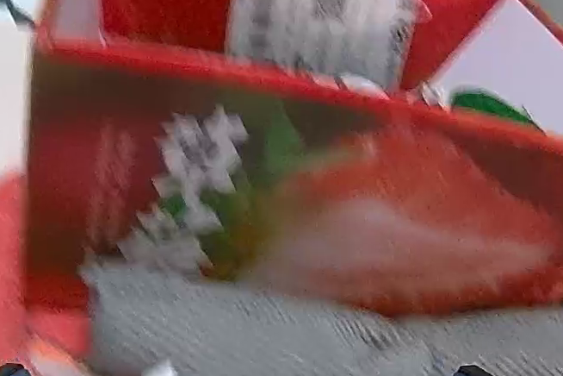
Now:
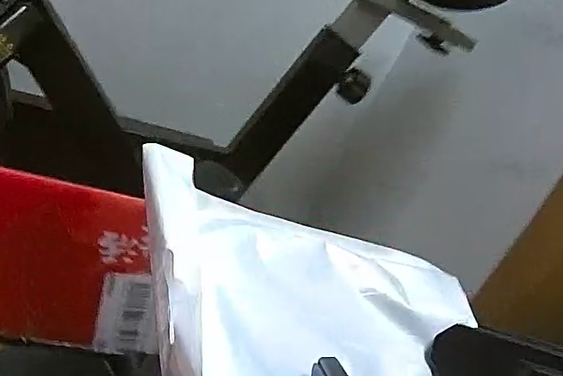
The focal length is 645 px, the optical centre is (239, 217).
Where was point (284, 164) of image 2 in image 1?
hidden
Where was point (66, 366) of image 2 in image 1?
hidden
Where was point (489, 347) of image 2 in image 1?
moved
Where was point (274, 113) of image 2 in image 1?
out of view
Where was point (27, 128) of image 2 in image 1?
out of view
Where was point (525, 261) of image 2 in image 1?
out of view
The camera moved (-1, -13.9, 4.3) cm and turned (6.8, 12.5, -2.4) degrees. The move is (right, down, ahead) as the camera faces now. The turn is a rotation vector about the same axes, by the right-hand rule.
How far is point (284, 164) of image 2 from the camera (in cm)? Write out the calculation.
In image 1: hidden, so can't triangulate
Estimated depth ≈ 129.6 cm
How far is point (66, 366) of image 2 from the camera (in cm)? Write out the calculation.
In image 1: hidden, so can't triangulate
Estimated depth ≈ 36.3 cm
